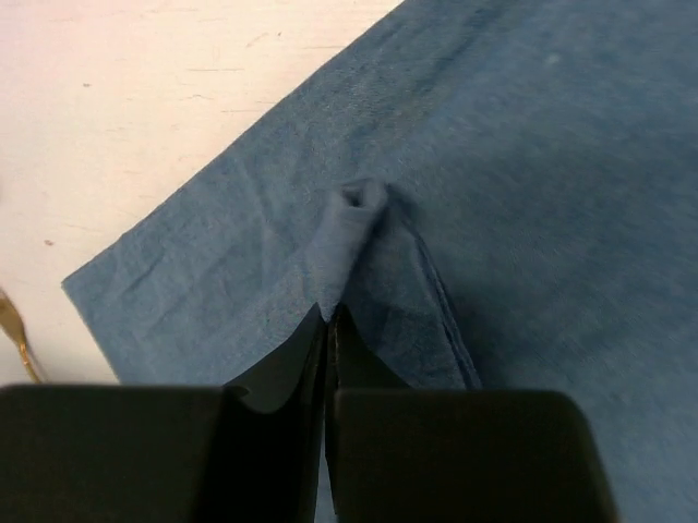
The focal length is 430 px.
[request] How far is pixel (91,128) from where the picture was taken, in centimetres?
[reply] around 21.1 cm
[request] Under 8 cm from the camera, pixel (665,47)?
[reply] no
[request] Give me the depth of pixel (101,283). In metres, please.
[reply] around 0.238 m
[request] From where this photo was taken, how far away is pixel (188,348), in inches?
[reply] around 8.8 in
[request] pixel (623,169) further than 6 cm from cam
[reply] yes
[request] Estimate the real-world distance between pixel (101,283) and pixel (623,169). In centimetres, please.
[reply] around 25.0 cm
